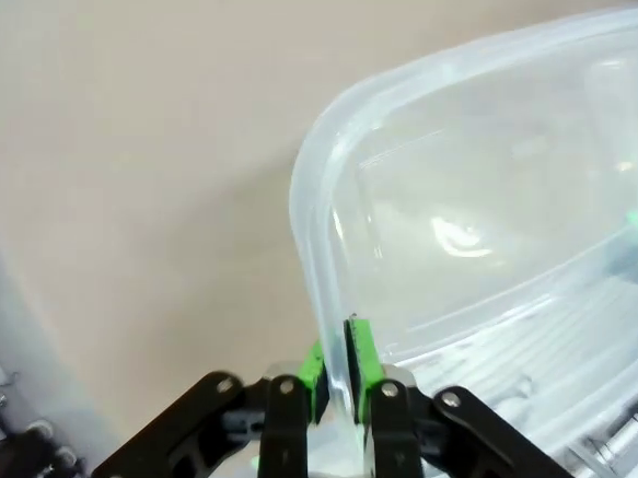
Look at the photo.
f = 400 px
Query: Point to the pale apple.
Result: I don't see the pale apple anywhere in the frame.
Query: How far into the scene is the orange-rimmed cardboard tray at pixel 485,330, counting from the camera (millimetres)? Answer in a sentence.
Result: I can't see the orange-rimmed cardboard tray here.
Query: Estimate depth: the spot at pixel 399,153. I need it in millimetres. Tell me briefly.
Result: About 363 millimeters from the camera.
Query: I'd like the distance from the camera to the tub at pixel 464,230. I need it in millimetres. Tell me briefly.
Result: Approximately 376 millimeters.
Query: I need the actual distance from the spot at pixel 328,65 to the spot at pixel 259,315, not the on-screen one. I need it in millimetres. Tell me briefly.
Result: ~242 millimeters
